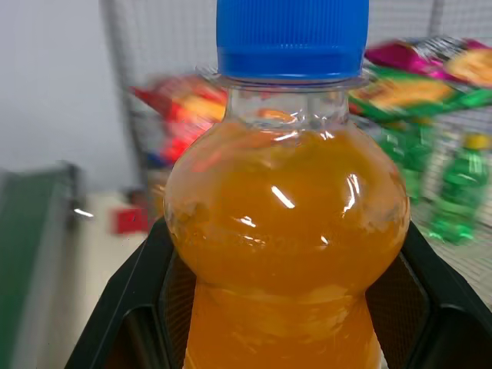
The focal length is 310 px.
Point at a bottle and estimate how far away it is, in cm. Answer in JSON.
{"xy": [465, 178], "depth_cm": 38.6}
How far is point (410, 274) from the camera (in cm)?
6.4
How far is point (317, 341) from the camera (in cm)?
7.6
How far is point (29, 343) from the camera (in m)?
0.237
